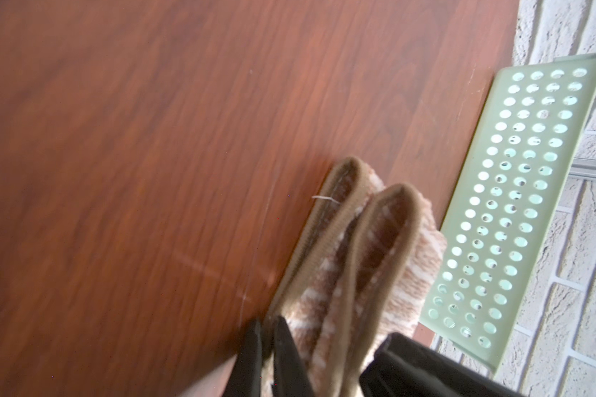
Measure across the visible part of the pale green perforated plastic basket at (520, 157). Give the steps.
True size ≈ 30.2 cm
Edge pixels: (454, 343), (553, 62)
Apparent size = sqrt((553 - 454)^2 + (343 - 62)^2) = 298 px
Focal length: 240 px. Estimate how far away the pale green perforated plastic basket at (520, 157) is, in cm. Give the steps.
Distance from the camera = focal length * true size / apparent size = 240 * 30.2 / 298 = 24.3 cm
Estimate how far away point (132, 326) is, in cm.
6.4
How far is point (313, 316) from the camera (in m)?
0.100
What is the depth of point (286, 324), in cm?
9.1
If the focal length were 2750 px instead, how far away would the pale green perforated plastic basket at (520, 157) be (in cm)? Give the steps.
Distance from the camera = focal length * true size / apparent size = 2750 * 30.2 / 298 = 278.7 cm
